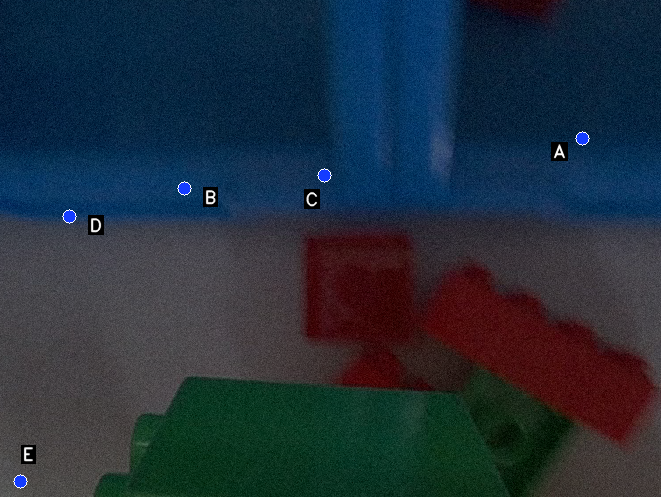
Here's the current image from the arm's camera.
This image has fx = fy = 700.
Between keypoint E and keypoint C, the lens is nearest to keypoint C.
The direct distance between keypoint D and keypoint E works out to 9.9cm.
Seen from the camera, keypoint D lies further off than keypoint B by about 2.9cm.
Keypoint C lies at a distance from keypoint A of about 9.2cm.
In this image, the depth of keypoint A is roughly 21.8cm.
